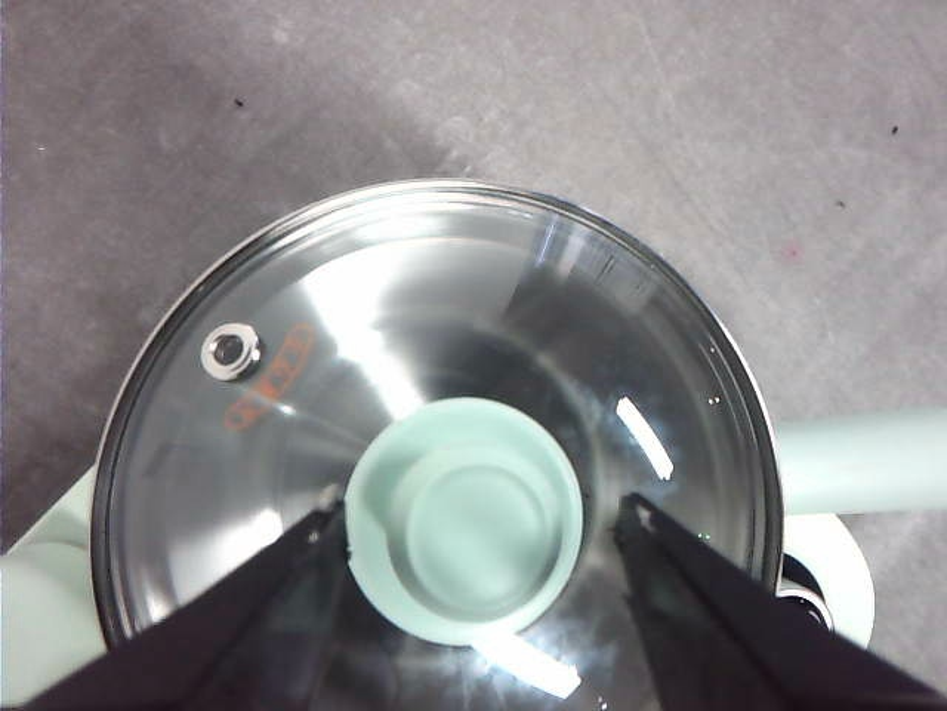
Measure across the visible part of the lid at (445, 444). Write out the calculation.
Actual span ≈ 15.6 cm
Opposite edges: (102, 444), (771, 444)
Span in pixels = 771 - 102 = 669 px
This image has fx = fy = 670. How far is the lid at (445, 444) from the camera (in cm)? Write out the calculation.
Distance = focal length × actual span / span in pixels = 670 × 15.6 / 669 = 15.6 cm
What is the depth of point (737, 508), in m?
0.16
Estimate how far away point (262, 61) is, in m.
0.31
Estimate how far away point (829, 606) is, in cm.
24.6
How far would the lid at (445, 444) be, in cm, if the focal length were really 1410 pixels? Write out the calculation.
Distance = focal length × actual span / span in pixels = 1410 × 15.6 / 669 = 32.9 cm
